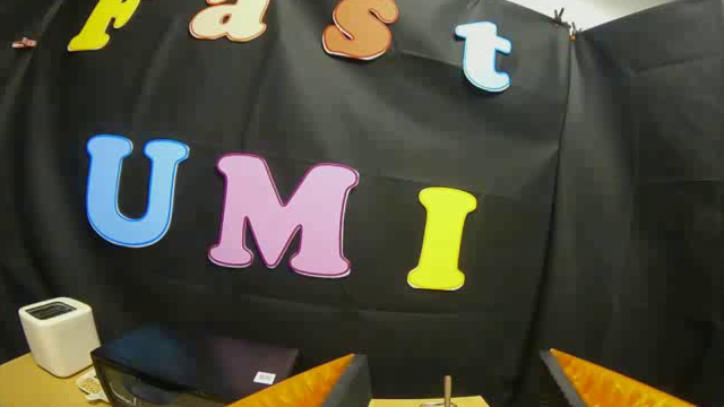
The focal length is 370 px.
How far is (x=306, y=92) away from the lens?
0.911 metres

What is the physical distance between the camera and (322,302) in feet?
2.967

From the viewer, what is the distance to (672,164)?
0.631 m

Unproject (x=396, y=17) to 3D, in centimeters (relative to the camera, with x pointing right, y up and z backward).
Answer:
(6.6, 60.8, -93.8)

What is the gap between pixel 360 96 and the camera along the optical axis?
0.929 m

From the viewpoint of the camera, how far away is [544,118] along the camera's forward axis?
0.990 m

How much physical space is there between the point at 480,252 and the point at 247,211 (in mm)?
621

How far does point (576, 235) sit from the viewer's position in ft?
2.969

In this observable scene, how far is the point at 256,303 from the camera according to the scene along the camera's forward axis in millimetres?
884

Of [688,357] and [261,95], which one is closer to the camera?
[688,357]

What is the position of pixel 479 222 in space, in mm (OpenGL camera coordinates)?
(313, -59, -962)

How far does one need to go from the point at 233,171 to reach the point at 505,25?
3.065 feet

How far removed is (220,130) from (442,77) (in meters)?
0.616

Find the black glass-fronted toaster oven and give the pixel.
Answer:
[179, 372]

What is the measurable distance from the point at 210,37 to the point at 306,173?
53.0 centimetres

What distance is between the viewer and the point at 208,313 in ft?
2.845

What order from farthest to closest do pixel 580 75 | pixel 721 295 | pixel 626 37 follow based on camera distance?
pixel 580 75
pixel 626 37
pixel 721 295
